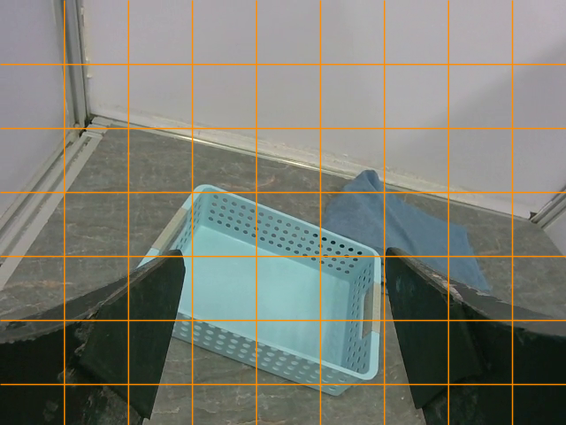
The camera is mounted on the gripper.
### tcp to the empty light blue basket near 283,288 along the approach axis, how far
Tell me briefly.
16.5 cm in the pointing direction.

